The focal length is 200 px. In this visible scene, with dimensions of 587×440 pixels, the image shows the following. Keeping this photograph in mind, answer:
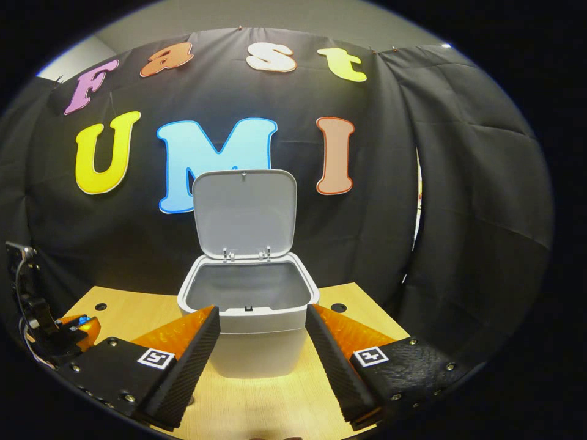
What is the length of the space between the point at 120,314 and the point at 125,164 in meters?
0.548

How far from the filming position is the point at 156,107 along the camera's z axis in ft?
1.285

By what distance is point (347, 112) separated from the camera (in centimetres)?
57.2

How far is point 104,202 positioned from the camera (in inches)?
15.38

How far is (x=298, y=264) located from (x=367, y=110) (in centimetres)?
67.2

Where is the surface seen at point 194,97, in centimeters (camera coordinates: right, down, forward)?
(-27.6, -43.3, 42.5)

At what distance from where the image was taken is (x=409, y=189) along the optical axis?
0.664 m

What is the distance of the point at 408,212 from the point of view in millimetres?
684

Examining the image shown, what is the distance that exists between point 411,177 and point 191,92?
843 millimetres

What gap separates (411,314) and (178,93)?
1.243 metres

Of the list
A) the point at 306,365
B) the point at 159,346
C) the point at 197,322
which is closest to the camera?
the point at 159,346

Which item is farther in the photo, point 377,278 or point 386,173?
point 377,278

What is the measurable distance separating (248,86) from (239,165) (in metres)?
0.314

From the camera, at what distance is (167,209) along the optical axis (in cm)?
46.3

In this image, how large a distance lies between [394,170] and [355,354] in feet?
2.409

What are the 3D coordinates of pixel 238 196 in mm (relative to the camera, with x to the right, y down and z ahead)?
(-95, -47, 327)

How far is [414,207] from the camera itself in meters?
0.684

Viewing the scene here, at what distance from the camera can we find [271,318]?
21.4 cm

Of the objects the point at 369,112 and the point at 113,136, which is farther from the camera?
the point at 369,112

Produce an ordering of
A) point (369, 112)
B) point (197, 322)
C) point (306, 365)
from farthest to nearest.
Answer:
point (369, 112)
point (306, 365)
point (197, 322)

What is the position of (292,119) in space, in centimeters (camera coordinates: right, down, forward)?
(1.0, -34.7, 52.5)

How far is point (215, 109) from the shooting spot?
0.452 meters

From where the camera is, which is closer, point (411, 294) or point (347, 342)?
point (347, 342)
